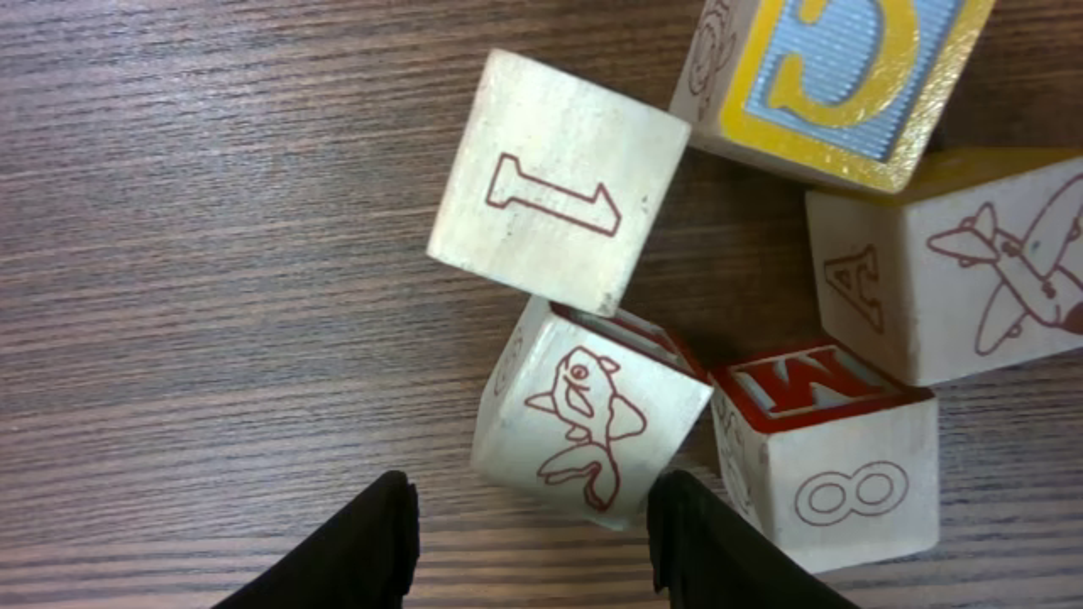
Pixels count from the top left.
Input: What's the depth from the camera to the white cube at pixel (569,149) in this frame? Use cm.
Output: 7.5 centimetres
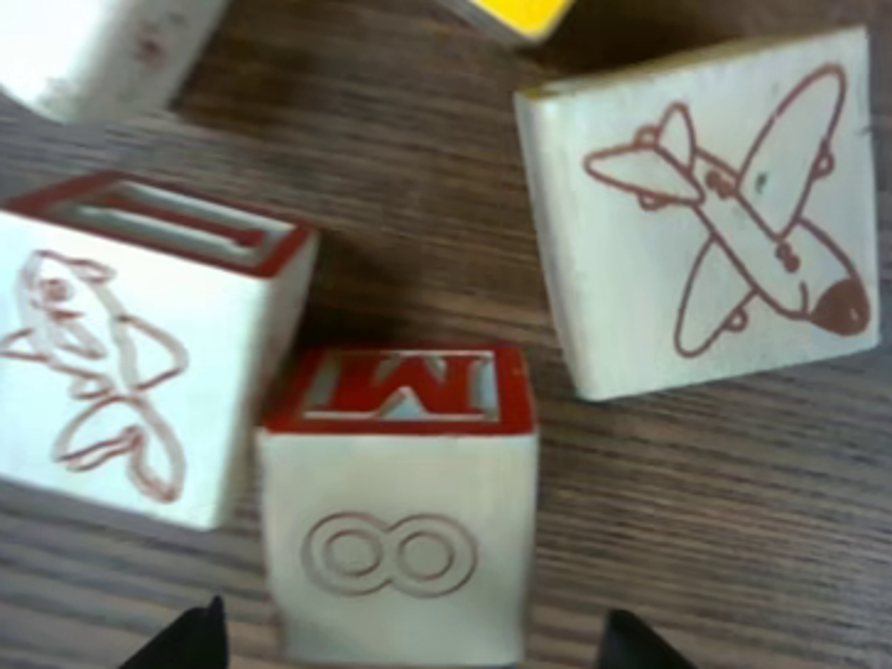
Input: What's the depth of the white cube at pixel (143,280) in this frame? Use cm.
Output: 7.8 centimetres
